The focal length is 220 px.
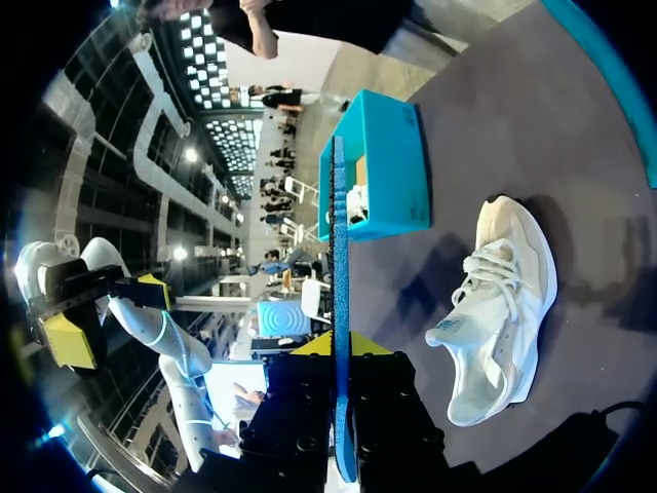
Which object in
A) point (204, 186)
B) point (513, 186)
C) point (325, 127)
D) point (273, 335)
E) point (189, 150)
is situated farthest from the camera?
point (204, 186)

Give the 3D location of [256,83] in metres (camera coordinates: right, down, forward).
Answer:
(-2.287, -4.457, 4.058)

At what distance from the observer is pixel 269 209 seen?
21.113 feet

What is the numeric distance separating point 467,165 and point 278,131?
286.99 inches

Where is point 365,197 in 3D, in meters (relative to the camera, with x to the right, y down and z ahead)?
(0.053, -0.125, 0.479)

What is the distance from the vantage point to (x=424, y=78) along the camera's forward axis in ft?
4.343

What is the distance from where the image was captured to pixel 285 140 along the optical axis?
20.259ft

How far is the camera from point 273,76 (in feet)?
12.862

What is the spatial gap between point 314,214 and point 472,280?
4.761m

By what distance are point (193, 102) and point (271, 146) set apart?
3.284m

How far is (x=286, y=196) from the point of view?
635.5cm

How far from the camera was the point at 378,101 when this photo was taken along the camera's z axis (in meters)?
0.370

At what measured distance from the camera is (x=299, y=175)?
19.379 ft

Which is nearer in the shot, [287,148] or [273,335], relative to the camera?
[273,335]

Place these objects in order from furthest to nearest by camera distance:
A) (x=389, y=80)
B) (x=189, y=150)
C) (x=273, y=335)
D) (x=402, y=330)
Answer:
(x=189, y=150) → (x=273, y=335) → (x=389, y=80) → (x=402, y=330)

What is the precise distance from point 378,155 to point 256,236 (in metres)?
6.703

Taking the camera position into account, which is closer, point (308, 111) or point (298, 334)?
point (298, 334)

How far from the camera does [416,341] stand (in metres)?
0.430

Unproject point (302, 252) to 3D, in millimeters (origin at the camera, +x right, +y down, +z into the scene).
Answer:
(-712, -11, 3755)

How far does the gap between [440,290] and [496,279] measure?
200 millimetres

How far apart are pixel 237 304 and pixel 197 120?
6282mm

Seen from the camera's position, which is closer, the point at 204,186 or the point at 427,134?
the point at 427,134

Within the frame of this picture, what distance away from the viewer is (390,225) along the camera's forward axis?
37.7 centimetres
